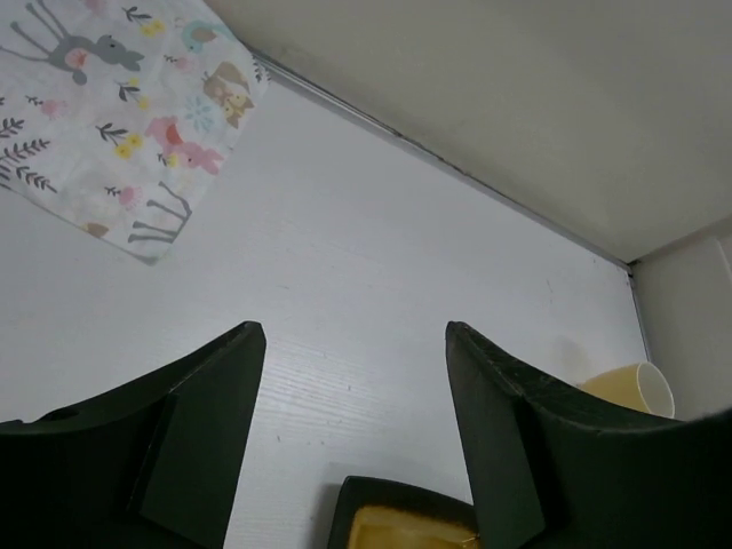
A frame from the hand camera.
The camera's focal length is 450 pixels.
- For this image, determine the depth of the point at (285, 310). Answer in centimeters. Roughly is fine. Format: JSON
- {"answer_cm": 44}
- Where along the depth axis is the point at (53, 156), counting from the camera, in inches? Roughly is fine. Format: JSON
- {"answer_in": 15}
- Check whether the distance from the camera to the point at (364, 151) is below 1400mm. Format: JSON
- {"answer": true}
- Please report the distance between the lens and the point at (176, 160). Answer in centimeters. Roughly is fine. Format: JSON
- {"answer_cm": 44}
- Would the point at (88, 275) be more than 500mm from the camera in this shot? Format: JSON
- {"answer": false}
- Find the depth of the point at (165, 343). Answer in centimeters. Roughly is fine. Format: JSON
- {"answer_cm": 37}
